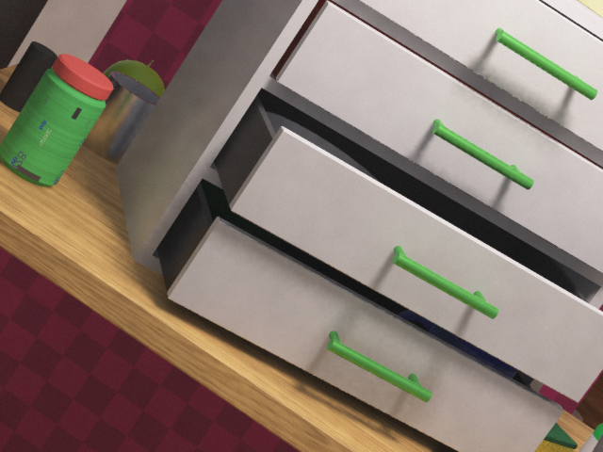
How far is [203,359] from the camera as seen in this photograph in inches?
60.62

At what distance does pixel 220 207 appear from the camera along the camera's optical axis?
180.1 centimetres

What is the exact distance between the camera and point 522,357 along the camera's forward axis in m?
1.617

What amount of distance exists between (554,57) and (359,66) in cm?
18.2

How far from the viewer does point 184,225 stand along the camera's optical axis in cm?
162.1

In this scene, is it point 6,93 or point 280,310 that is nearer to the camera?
point 280,310

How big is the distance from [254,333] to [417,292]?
0.150 metres

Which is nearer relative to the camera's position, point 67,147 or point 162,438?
point 67,147

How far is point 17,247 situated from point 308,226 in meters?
0.256

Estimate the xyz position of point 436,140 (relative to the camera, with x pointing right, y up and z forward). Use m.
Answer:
(0.125, 0.079, 1.625)

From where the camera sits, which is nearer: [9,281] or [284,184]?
[284,184]

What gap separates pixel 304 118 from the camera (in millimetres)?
1768

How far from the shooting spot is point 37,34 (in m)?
4.511

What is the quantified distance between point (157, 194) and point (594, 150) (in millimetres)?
415

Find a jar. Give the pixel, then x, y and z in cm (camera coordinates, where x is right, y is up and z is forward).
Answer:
(55, 121), at (-22.8, 9.7, 162.9)

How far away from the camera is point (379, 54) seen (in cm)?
158.5

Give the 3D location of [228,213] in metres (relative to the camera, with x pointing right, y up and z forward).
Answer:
(-0.075, 0.013, 1.805)

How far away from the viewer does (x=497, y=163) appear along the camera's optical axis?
160.5 cm
